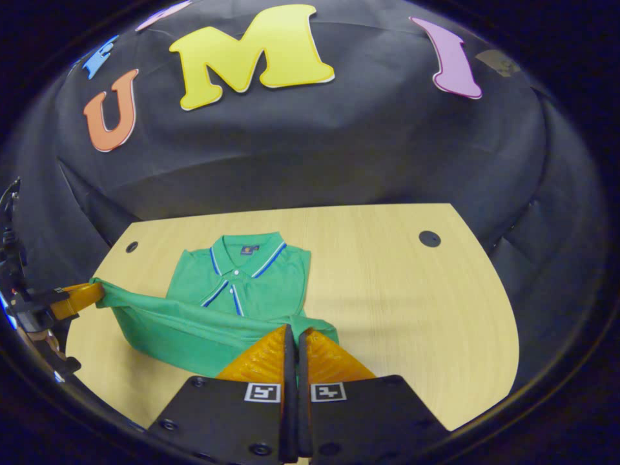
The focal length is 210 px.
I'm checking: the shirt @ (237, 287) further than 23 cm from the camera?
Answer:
yep
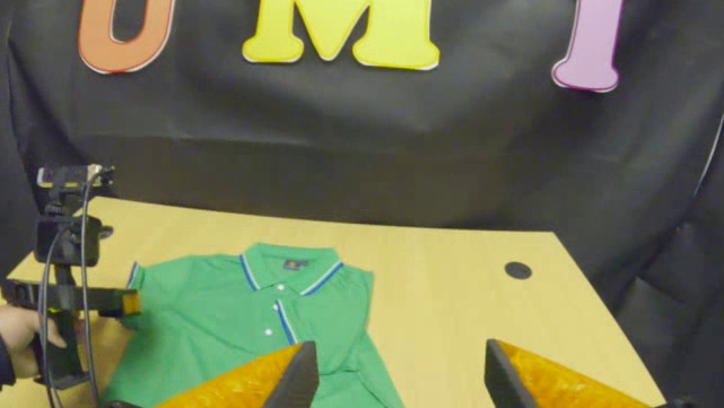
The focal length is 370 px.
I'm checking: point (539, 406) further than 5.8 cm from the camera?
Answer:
yep
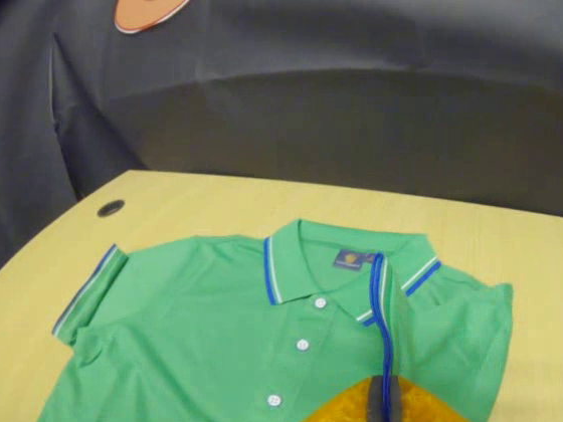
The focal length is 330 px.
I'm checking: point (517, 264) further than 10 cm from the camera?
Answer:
yep
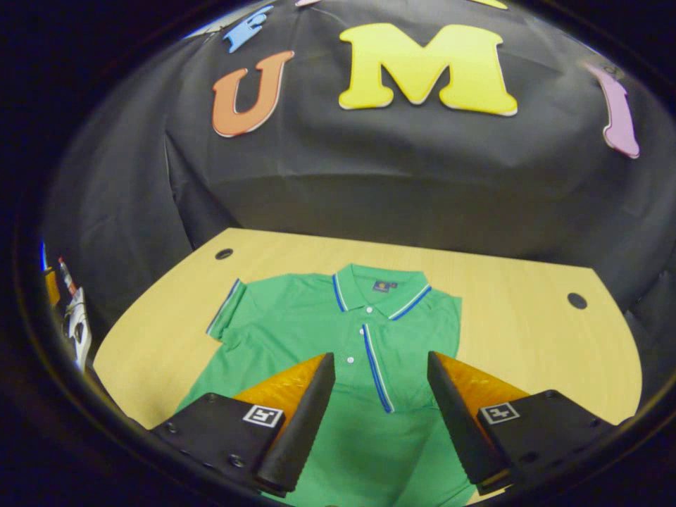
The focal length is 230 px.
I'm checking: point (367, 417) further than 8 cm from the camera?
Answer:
yep
